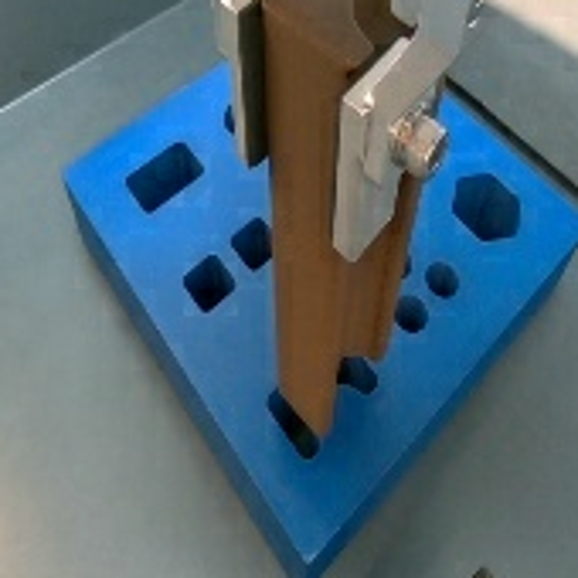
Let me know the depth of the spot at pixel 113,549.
Roughly 27.4 cm

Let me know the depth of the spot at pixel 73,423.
Roughly 30.4 cm

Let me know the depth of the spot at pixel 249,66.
Roughly 13.1 cm

